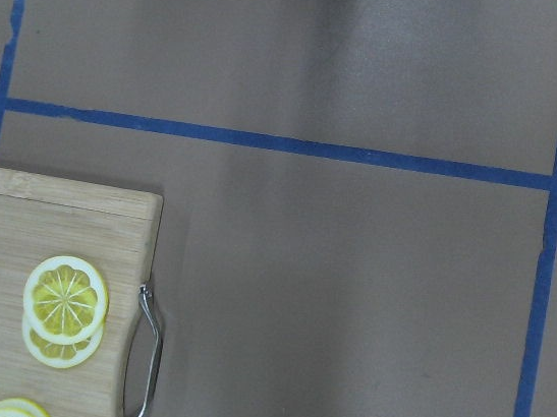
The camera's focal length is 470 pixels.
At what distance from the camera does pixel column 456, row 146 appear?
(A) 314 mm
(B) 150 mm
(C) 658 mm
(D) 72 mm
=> (A)
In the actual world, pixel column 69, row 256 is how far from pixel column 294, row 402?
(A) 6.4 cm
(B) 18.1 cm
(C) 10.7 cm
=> (B)
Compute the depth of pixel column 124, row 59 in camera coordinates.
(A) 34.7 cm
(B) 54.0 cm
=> (A)
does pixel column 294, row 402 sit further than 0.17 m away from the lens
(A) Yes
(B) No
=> (A)
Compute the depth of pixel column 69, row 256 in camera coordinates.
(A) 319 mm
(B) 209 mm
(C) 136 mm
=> (A)
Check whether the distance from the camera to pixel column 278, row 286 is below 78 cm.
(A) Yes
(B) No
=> (A)
